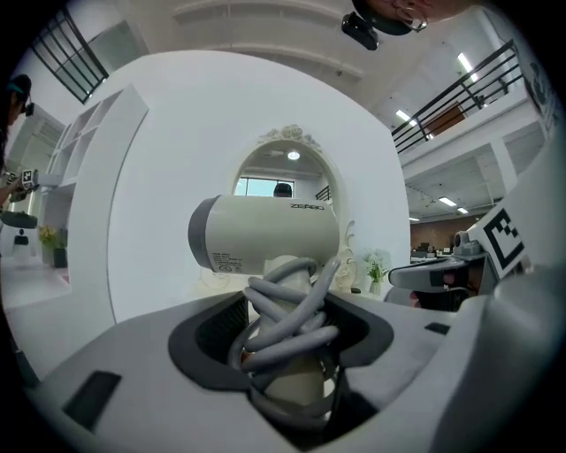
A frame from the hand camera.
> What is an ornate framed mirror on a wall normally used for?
It is normally used for looking at one's reflection.
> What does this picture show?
A fisheye view of a bright white indoor space shows a pale hair dryer with its grey cord wrapped around the handle, in front of an ornate arched mirror.
> Camera distance of the surface at <339, 160>? Measure in metres.
Approximately 0.623 m.
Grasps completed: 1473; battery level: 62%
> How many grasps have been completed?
1473 grasps have been completed.
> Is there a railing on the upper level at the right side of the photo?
Yes, there is a dark railing along the upper level on the right.
> What is the distance between the camera and the surface at <239, 156>? Measure in metres.
Maybe 0.504 m.
> nearer the camera? the small label at <225, 259> or the surface at <244, 141>
The small label at <225, 259> is in front.
